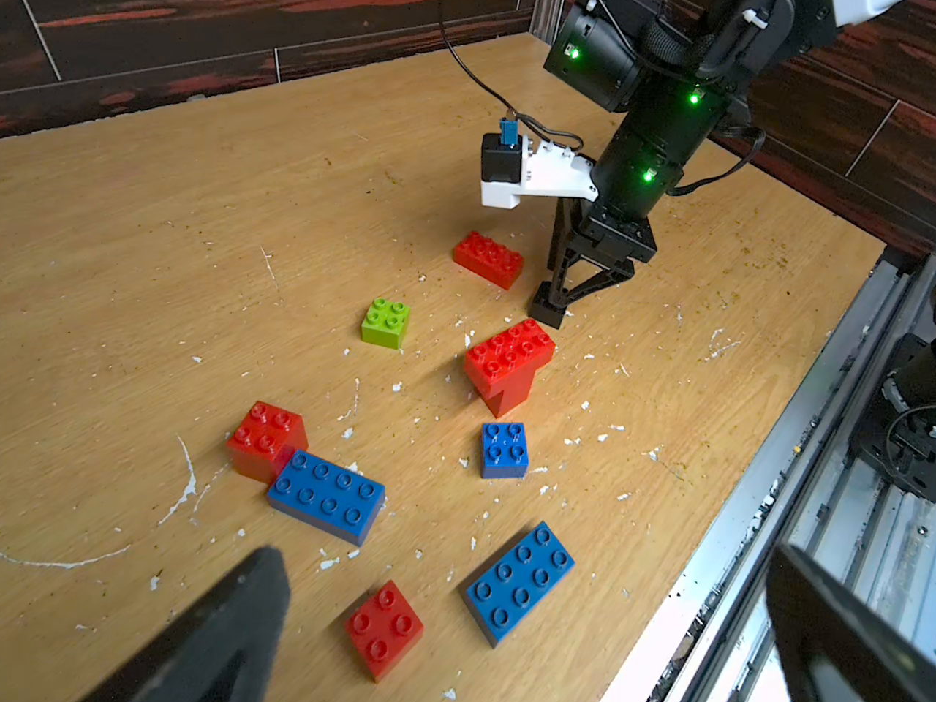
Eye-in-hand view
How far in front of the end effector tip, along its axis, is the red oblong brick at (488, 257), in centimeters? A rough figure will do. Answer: 37 cm ahead.
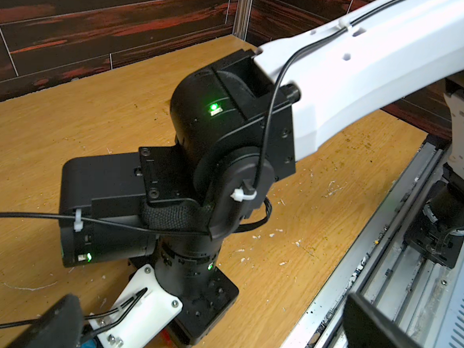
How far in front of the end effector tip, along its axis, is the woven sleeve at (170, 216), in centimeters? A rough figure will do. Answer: 7 cm ahead.
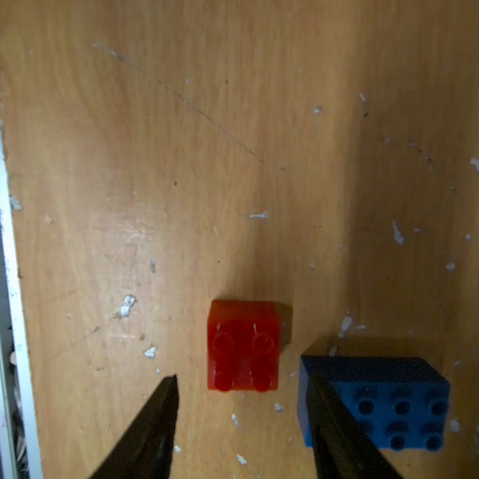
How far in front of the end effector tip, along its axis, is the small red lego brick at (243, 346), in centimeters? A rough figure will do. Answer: 2 cm ahead.
